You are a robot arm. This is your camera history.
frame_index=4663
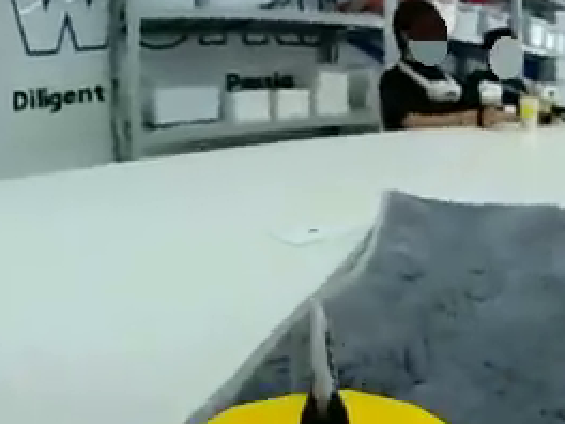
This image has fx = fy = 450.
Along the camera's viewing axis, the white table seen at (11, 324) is 10 inches out.
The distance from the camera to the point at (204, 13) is 79 inches.
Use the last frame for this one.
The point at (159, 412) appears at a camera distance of 7 inches.
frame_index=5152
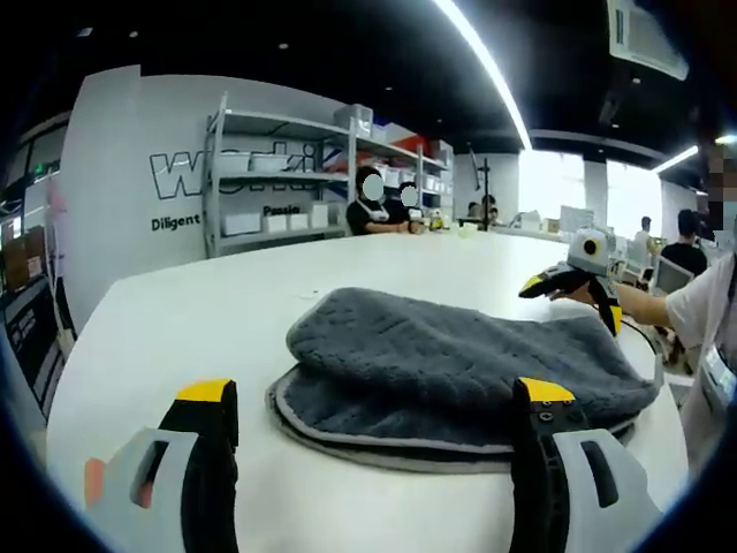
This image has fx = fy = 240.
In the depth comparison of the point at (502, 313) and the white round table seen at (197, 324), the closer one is the white round table seen at (197, 324).
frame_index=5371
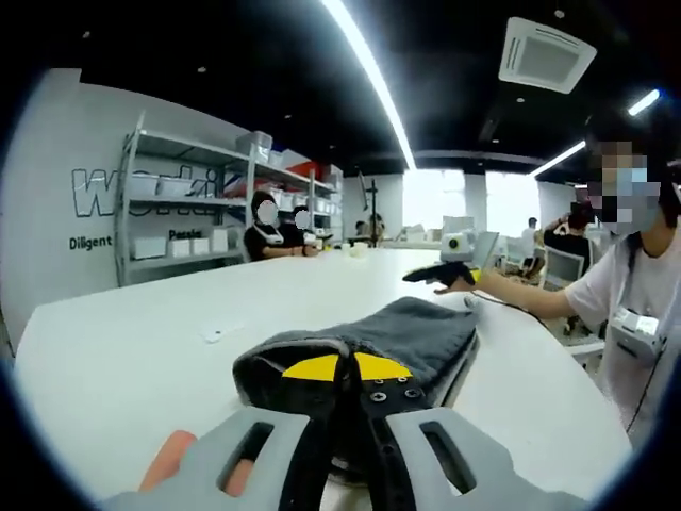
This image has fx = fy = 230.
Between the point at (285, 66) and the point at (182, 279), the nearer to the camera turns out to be the point at (182, 279).
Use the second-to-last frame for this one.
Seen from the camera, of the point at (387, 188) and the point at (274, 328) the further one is the point at (387, 188).
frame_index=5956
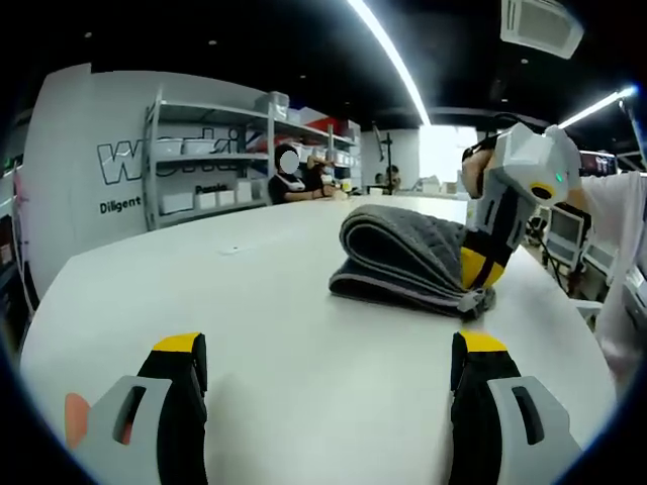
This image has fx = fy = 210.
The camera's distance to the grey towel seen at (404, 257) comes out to 8 inches.
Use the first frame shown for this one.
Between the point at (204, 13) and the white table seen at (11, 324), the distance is 81 inches.
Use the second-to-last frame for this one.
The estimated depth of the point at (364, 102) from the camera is 106 inches.
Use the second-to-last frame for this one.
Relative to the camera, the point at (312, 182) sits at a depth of 145 inches.
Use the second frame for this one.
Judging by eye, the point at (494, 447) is 4 inches from the camera.
